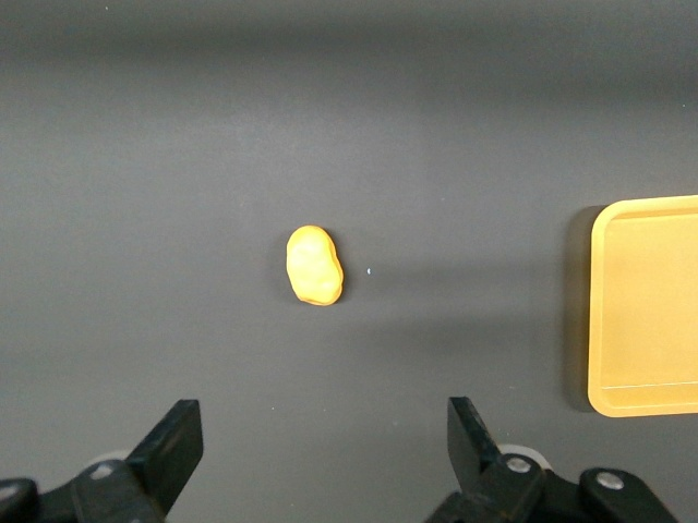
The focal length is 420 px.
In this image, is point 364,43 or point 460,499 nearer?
point 460,499

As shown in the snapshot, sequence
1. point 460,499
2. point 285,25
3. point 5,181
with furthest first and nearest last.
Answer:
1. point 5,181
2. point 285,25
3. point 460,499

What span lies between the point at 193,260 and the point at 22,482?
43.6 cm

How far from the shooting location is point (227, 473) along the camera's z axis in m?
0.567

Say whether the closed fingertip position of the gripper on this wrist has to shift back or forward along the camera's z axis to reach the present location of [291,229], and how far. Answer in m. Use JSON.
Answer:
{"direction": "forward", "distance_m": 0.346}

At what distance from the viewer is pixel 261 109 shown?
487 millimetres

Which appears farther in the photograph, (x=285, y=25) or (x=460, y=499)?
(x=285, y=25)

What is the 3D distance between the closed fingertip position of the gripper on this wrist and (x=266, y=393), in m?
0.409

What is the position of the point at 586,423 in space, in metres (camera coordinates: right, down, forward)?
(0.304, 0.204, 0.544)

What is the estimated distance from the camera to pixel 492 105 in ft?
1.580

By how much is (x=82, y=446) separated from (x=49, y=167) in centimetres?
36.7

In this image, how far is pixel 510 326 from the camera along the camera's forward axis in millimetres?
524

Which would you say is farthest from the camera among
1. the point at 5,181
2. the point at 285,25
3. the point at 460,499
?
the point at 5,181

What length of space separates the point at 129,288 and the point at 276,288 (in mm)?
186

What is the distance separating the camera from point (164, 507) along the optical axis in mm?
121

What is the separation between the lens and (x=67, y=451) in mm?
566

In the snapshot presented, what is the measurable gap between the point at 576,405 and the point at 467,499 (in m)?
0.541

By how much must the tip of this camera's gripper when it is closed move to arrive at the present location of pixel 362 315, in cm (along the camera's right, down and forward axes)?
(2.3, -0.1, 36.3)

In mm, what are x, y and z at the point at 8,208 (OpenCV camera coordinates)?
(-421, -70, 512)

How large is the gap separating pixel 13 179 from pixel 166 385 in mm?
312

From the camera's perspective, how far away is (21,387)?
1.809 feet

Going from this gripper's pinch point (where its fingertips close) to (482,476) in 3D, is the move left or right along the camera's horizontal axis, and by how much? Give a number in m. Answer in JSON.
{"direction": "right", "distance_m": 0.043}

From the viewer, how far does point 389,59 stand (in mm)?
476

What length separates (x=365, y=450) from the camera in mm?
558

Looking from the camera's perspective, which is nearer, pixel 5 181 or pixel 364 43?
pixel 364 43

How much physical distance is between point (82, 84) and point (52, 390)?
1.278ft

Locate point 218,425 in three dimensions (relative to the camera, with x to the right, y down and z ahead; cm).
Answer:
(-17.7, 21.1, 55.6)
